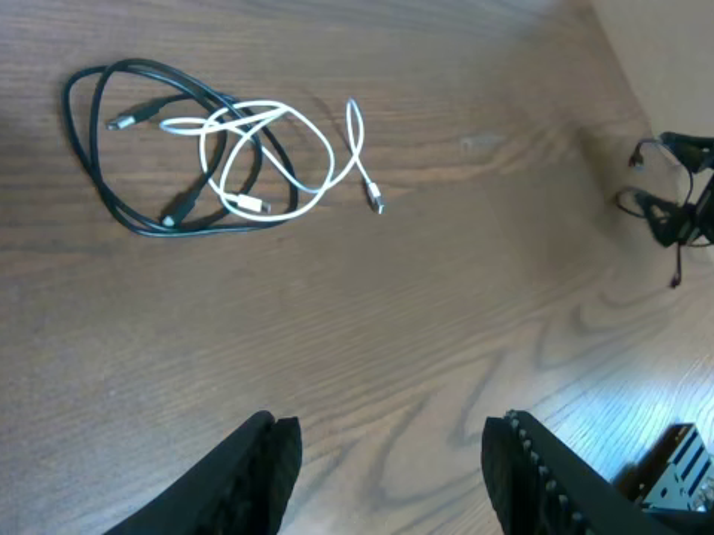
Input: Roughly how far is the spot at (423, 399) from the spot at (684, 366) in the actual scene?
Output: 19.4 inches
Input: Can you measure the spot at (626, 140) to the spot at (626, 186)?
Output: 4.1 inches
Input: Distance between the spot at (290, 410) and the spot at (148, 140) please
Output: 8.5 inches
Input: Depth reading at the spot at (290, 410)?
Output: 13.6 inches
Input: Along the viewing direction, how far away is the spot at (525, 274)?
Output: 20.9 inches
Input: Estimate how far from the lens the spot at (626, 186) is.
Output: 28.8 inches
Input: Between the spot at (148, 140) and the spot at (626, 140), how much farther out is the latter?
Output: 16.9 inches
